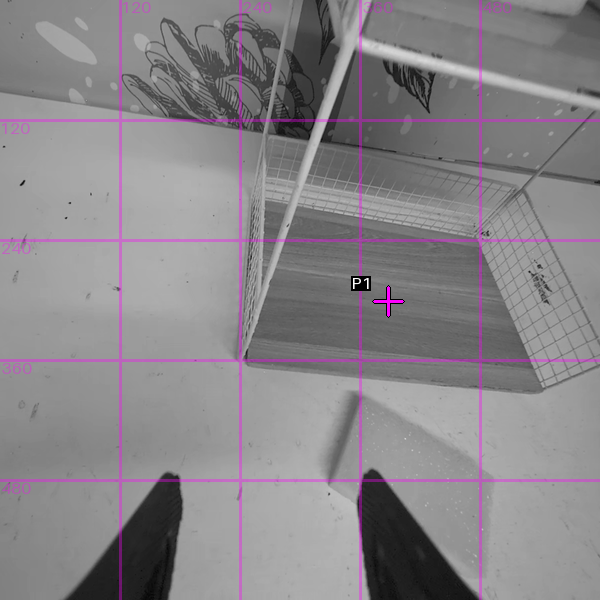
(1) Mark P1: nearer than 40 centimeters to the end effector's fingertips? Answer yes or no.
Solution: yes
